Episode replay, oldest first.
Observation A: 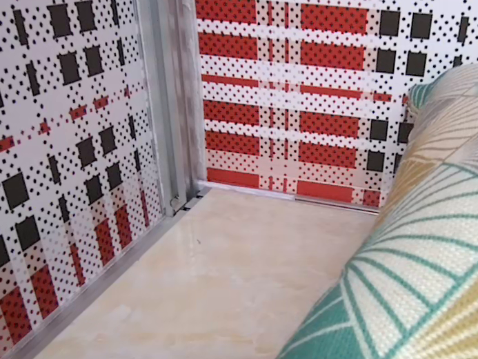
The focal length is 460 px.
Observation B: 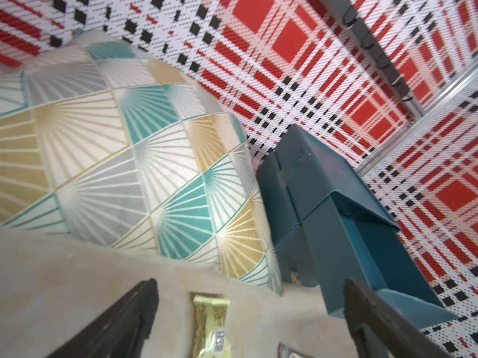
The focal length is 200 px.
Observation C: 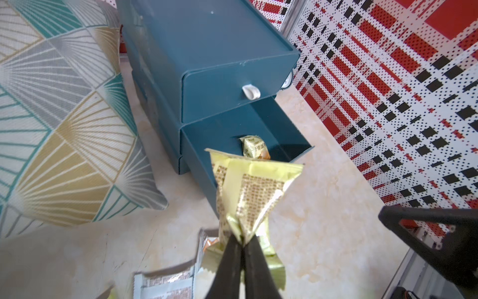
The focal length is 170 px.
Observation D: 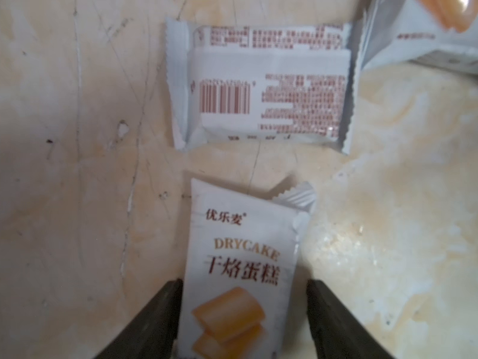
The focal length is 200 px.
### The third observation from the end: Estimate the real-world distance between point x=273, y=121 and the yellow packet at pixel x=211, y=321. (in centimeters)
53.6 cm

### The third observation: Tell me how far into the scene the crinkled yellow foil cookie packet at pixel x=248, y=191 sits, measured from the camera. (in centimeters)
9.0 cm

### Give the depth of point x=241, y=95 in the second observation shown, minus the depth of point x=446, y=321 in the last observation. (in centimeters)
47.1 cm

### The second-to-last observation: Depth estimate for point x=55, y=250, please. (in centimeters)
22.8 cm

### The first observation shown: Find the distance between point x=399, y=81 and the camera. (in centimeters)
46.8 cm

